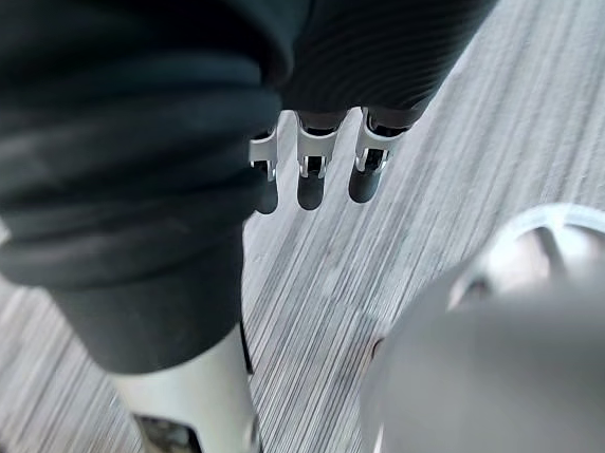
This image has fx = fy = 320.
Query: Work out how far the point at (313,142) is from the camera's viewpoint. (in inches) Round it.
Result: It's about 6 inches away.
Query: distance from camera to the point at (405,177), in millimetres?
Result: I'd say 614 millimetres.
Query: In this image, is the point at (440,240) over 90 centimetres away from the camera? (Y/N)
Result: N
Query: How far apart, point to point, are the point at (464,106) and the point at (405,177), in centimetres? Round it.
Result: About 17 centimetres, straight-line.
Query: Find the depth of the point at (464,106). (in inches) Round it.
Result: It's roughly 24 inches from the lens.
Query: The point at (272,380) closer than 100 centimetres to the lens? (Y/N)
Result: Y
